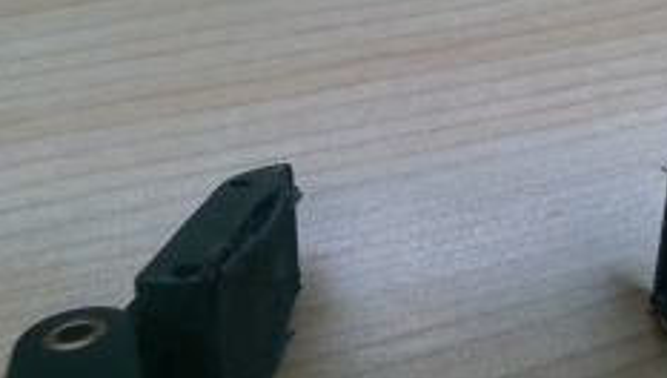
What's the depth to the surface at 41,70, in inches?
about 5.5 inches
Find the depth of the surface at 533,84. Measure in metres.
about 0.125 metres
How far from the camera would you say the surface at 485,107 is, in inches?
about 4.9 inches
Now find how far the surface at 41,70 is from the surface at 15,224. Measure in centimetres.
about 3.6 centimetres
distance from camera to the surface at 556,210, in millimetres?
about 110 millimetres
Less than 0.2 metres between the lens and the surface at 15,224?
yes
